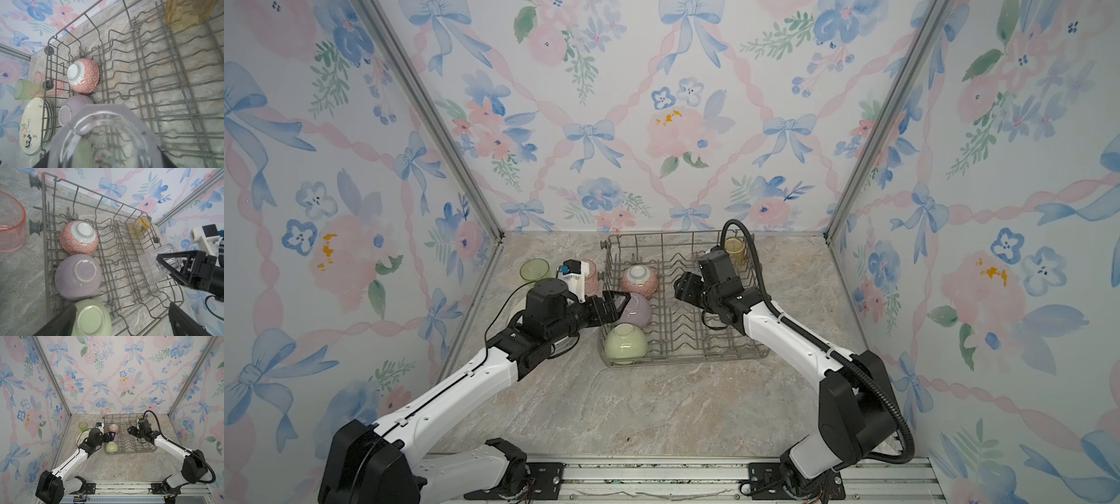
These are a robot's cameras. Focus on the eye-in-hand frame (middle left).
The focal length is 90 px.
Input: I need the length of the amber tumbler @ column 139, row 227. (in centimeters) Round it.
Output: I make the amber tumbler @ column 139, row 227 about 11 centimeters.
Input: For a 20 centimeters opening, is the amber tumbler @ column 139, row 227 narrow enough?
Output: yes
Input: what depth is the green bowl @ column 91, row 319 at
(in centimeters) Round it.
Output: Roughly 18 centimeters.
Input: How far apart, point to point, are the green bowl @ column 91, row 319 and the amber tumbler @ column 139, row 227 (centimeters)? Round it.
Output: ~39 centimeters
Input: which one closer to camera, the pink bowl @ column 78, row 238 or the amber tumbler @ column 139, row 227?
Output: The pink bowl, it seems.
